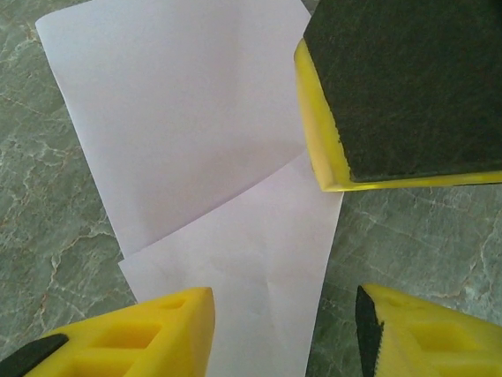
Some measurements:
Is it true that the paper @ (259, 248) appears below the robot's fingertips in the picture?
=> no
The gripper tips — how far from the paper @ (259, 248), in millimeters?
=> 30
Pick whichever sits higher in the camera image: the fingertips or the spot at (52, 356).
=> the fingertips
